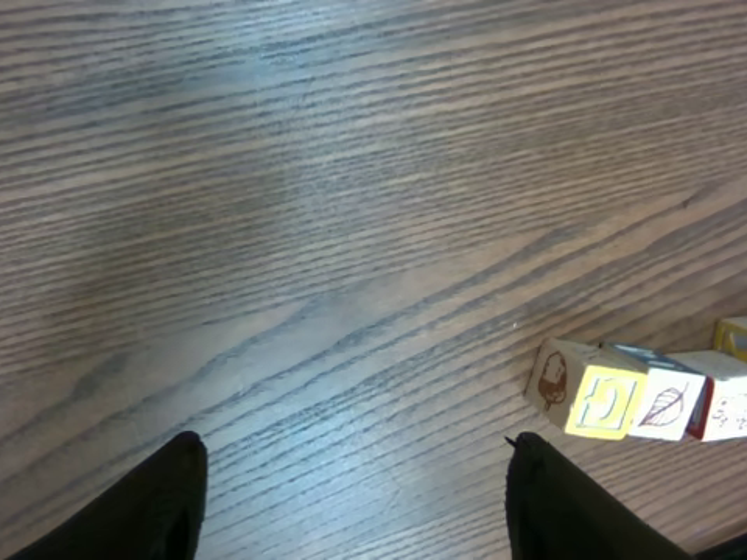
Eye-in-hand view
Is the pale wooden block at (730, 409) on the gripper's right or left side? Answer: right
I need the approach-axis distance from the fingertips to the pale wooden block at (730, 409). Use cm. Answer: 9.8 cm
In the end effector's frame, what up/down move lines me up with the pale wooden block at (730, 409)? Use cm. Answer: down: 7.2 cm
